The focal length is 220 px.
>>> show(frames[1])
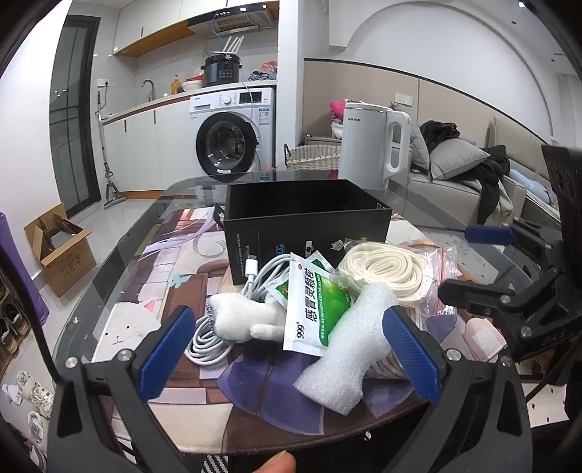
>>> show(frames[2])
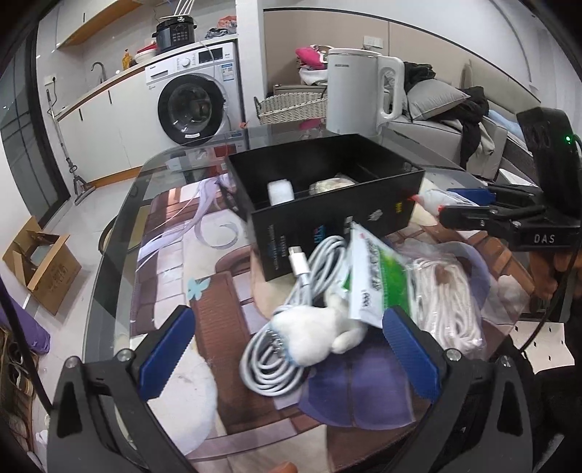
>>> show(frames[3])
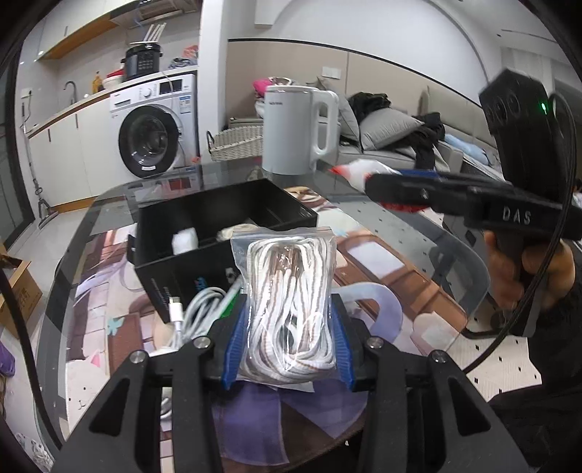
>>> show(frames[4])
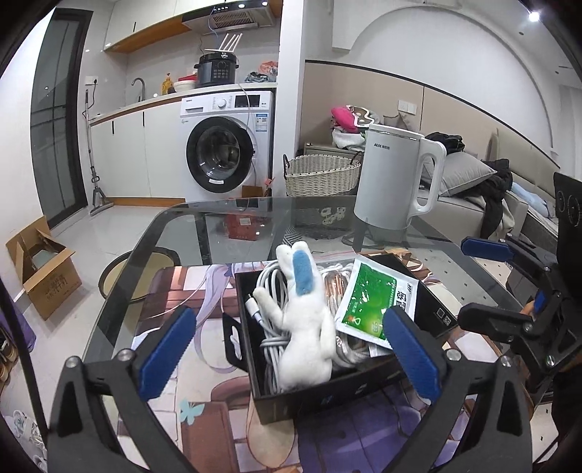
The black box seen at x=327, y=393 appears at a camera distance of 0.12 m.
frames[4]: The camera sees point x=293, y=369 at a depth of 0.13 m.
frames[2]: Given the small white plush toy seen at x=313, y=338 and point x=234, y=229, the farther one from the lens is point x=234, y=229.
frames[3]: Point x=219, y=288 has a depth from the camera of 0.20 m.
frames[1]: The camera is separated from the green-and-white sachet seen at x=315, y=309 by 0.16 m.
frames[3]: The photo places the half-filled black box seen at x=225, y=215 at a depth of 0.29 m.
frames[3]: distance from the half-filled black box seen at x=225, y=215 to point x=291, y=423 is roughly 0.25 m
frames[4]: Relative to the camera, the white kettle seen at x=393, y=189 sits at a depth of 0.43 m.
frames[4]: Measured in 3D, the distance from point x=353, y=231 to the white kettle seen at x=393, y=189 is 0.13 m.
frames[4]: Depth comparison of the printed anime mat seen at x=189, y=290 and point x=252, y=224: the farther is point x=252, y=224.
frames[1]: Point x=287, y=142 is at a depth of 1.37 m.
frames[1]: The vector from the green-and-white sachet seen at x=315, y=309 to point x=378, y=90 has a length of 2.02 m.
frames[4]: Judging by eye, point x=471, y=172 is 1.01 m from the camera.
